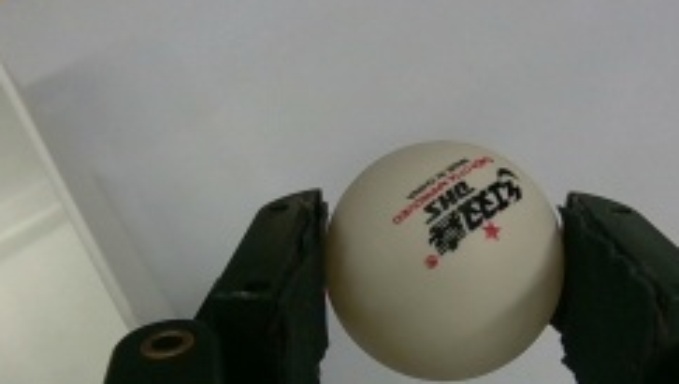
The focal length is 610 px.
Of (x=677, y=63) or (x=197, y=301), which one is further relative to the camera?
(x=677, y=63)

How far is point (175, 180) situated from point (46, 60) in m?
0.095

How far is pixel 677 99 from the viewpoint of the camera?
0.915 ft

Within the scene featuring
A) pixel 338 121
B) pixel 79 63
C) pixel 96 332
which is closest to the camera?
pixel 96 332

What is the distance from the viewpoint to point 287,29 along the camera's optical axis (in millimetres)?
308

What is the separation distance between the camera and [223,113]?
289mm

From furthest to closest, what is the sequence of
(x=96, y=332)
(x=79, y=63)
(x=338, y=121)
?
1. (x=79, y=63)
2. (x=338, y=121)
3. (x=96, y=332)

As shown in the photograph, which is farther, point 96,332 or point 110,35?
point 110,35

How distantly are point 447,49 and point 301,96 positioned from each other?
75 millimetres

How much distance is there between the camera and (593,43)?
0.295m

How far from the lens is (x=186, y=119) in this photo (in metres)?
0.289

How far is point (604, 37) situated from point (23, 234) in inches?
11.11

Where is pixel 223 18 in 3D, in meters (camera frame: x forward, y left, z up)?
(0.312, 0.057, 0.086)

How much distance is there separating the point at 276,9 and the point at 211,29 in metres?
0.033

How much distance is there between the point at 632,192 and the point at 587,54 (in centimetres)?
7.5

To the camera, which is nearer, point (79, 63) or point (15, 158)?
point (15, 158)

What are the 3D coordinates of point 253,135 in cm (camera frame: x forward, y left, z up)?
(28.3, 3.8, 2.5)

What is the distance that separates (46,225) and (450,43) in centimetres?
20.1

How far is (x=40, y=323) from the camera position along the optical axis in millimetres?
249

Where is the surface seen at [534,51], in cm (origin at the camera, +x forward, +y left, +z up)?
(29.4, -9.6, 6.8)

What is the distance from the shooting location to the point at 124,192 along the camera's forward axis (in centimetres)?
27.4

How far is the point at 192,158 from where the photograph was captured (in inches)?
11.00

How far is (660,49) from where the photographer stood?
292 millimetres
